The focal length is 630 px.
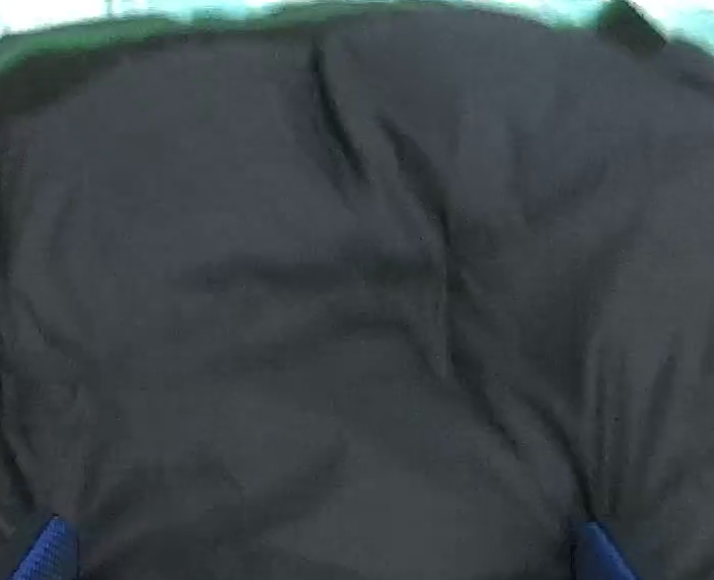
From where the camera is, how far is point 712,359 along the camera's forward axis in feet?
0.43

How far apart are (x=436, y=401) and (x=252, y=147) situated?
0.261 ft

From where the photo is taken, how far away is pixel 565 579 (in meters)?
0.10

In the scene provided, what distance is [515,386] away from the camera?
0.12 metres

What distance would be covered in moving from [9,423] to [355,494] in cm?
7.4

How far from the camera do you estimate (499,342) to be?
0.13 m

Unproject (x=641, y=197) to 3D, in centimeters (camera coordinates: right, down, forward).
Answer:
(7.7, -2.6, 15.4)

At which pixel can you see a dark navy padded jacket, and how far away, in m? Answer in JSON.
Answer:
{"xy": [307, 328], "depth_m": 0.127}

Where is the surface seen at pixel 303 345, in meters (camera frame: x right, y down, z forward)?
(-0.011, 0.011, 0.124)

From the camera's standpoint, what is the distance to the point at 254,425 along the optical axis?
4.43 inches

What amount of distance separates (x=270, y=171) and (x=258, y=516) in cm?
8.3

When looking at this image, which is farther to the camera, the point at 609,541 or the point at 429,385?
the point at 429,385

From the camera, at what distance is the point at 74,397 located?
0.381 feet

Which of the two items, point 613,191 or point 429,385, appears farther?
point 613,191

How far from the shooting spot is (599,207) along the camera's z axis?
0.15m

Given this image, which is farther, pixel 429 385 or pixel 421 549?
pixel 429 385

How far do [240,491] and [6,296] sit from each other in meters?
0.07

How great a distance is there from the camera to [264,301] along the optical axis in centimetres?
12.8
